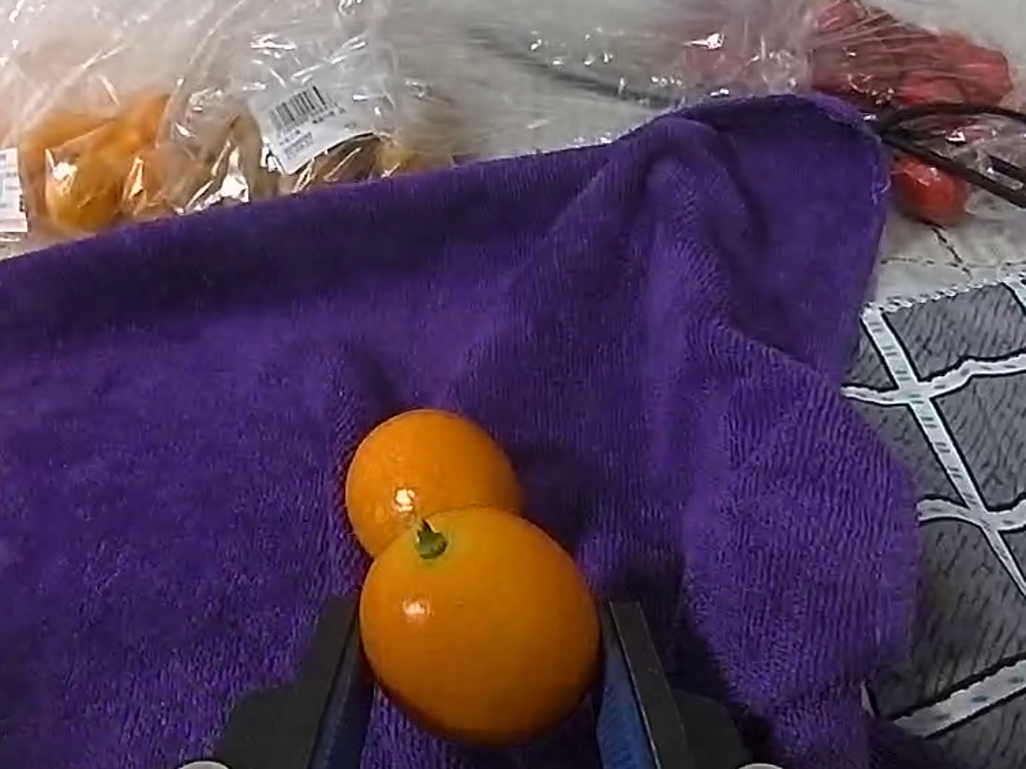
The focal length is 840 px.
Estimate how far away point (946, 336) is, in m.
0.179
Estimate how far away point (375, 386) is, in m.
0.199
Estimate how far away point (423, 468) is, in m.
0.144
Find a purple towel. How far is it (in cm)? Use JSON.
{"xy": [60, 476], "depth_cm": 20.5}
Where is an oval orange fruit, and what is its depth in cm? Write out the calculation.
Location: (478, 618)
Endpoints: (394, 541), (566, 713)
Apparent size = √((566 − 394)² + (713 − 541)²) = 243 px
Real size ≈ 3.1 cm
Distance = focal length × real size / apparent size = 840 × 3.1 / 243 = 10.7 cm
